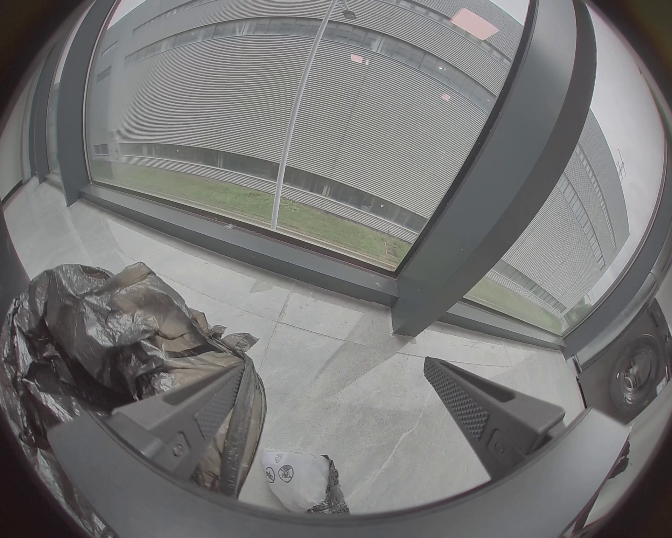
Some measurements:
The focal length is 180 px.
Question: From the camera, how far is the spot at pixel (484,264)?
Answer: About 0.244 meters

Question: From the camera, how far is the spot at pixel (326,331)?
Answer: About 0.357 meters

Question: From the camera, how far is the spot at pixel (464,271)?
Answer: About 0.259 meters

Question: From the camera, how far is the spot at pixel (482,347)?
Answer: About 0.445 meters

Question: From the camera, how far is the spot at pixel (294,288)?
Answer: About 0.409 meters

Question: From the camera, how far is the spot at pixel (479,241)?
Answer: About 0.225 meters

